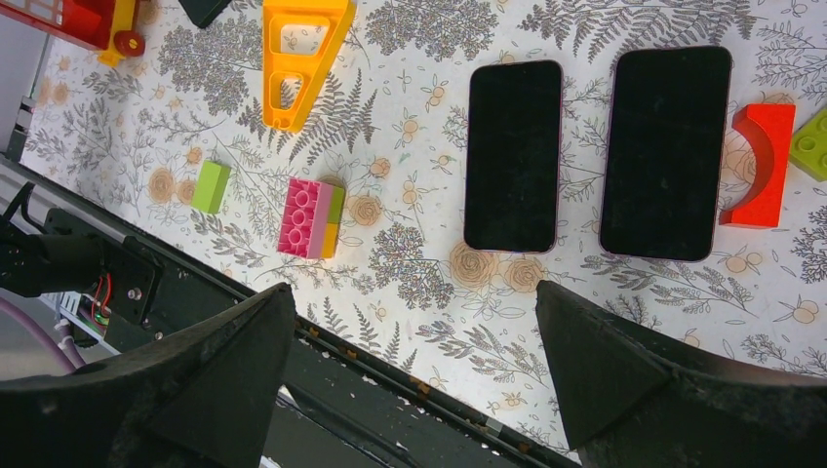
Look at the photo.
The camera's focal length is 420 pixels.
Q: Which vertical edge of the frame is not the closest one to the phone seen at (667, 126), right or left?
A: left
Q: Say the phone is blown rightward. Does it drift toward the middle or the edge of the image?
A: the edge
